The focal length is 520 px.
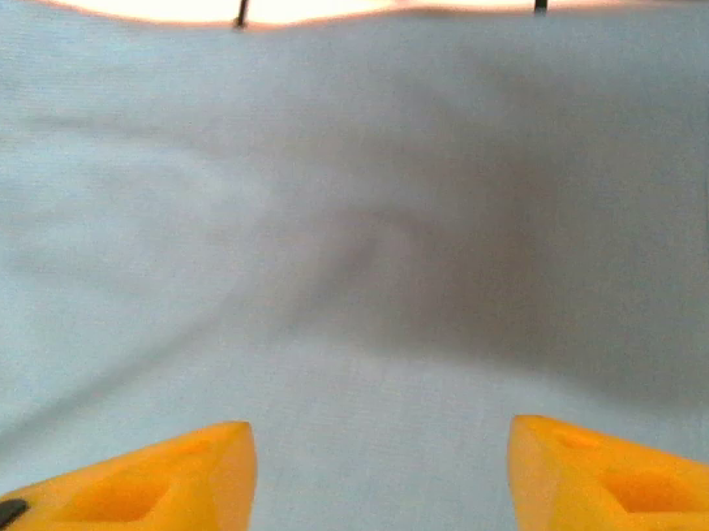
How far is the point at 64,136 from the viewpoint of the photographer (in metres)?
0.183

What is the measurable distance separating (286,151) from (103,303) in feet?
0.261

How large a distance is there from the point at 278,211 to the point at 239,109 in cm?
3.8

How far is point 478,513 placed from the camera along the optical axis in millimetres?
148

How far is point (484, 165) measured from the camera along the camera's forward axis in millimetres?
159

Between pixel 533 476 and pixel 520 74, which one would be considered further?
pixel 520 74

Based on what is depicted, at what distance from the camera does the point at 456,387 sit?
0.153 m

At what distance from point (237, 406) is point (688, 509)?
0.418 feet

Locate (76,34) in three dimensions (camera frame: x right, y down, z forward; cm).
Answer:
(-10.1, -8.4, 18.7)

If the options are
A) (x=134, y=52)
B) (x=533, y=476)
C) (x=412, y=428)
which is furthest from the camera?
(x=134, y=52)

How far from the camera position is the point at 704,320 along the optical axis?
14.4 cm

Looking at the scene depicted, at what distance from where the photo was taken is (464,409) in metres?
0.152

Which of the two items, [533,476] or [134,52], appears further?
[134,52]

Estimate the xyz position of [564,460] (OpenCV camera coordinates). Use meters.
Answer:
(0.029, 0.027, 0.071)

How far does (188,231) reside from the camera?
6.76 inches

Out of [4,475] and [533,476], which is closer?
[533,476]

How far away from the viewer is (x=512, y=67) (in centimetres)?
16.0

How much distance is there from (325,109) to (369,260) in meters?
0.052

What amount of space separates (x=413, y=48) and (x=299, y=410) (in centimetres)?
12.1

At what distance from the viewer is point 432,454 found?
152 millimetres

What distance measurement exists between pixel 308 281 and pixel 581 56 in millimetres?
111

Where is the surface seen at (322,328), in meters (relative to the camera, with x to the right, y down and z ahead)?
(-0.010, 0.020, 0.161)

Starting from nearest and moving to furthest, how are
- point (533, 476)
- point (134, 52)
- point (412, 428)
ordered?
point (533, 476), point (412, 428), point (134, 52)
